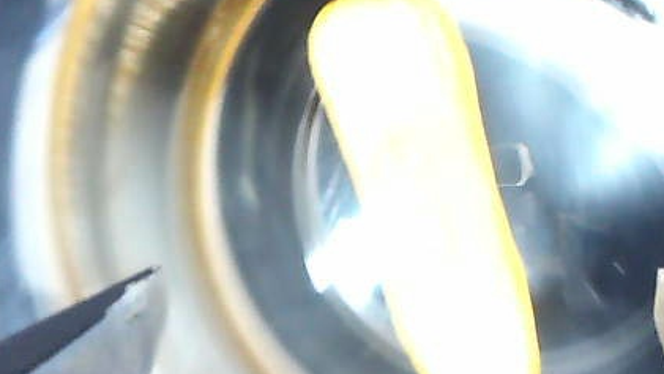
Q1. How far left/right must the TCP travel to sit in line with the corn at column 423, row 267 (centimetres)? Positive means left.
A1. 0.2

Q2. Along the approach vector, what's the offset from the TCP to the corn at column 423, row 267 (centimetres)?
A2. 5.2

